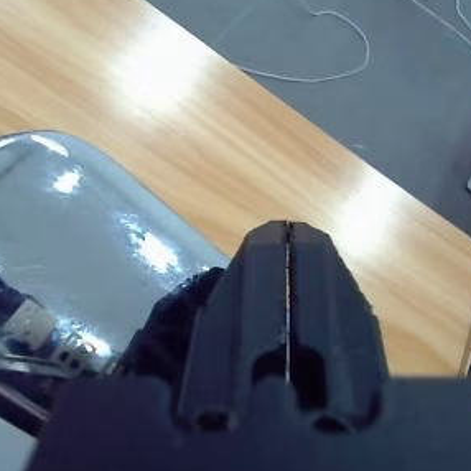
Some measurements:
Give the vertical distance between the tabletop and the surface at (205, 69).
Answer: About 0.0 cm
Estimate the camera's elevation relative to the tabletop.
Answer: About 33.6 cm
